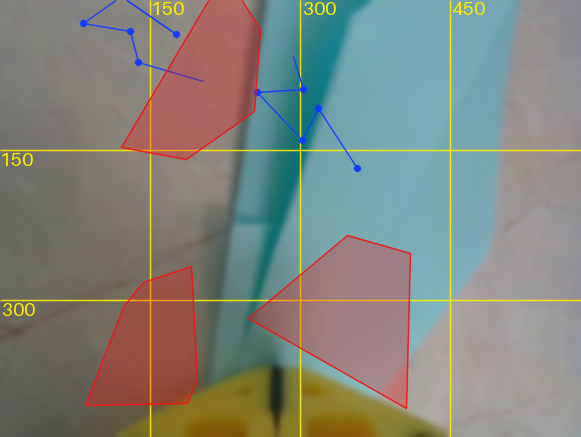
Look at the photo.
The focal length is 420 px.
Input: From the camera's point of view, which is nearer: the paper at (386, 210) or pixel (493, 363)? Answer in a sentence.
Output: It looks like the paper at (386, 210) is nearer.
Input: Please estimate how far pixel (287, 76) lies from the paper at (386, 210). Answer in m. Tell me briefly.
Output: Straight line: 0.043 m.
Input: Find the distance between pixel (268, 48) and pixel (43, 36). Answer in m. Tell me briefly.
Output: Approximately 0.040 m.
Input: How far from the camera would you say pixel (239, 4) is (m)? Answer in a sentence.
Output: Pixel (239, 4) sits about 0.079 m away.
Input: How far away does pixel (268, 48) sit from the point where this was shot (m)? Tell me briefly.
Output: Approximately 0.083 m.
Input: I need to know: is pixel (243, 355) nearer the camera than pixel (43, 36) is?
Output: No
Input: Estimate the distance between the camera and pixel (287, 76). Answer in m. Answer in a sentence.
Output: Pixel (287, 76) sits about 0.086 m away.
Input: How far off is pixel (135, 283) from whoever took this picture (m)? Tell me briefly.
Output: Close to 0.073 m.
